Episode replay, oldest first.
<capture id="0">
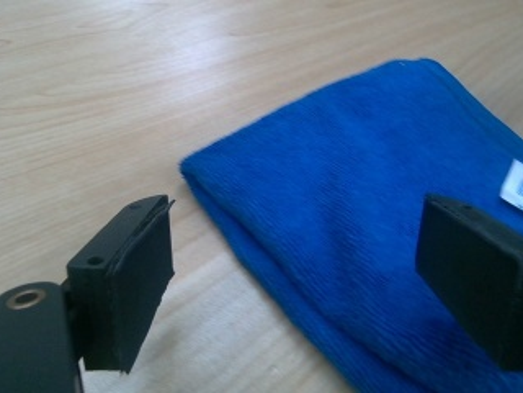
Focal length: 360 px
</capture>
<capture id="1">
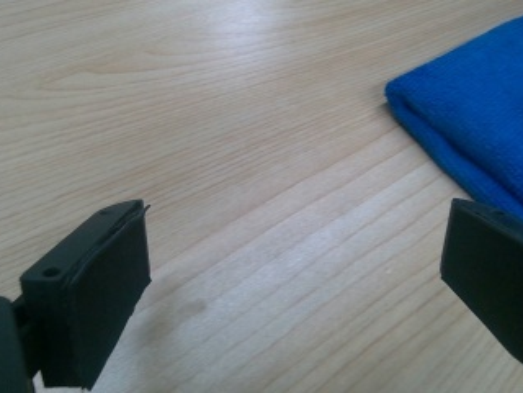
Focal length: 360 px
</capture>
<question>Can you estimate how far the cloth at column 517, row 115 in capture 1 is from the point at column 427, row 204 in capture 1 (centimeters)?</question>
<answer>6.0</answer>
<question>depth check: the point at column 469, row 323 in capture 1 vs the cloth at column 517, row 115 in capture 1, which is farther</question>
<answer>cloth at column 517, row 115 in capture 1</answer>
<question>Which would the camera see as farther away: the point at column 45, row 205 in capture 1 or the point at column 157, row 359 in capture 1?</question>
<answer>point at column 45, row 205 in capture 1</answer>
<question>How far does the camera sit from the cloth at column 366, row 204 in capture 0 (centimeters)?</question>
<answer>14.5</answer>
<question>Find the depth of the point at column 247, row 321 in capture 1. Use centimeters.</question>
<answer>12.0</answer>
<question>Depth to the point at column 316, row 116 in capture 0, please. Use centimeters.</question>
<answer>16.2</answer>
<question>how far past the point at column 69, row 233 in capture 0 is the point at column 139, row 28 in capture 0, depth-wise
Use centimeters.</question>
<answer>8.3</answer>
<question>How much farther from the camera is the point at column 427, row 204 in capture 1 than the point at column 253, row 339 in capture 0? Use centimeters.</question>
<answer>2.8</answer>
